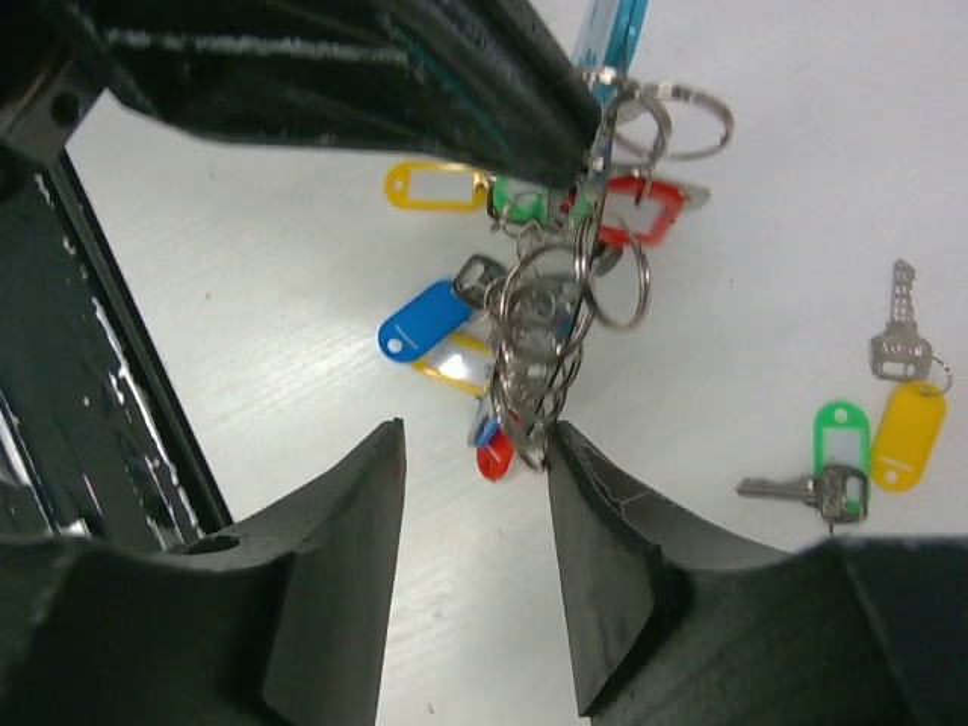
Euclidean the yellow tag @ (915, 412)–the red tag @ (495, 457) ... 0.178m
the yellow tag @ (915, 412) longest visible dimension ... 0.048m
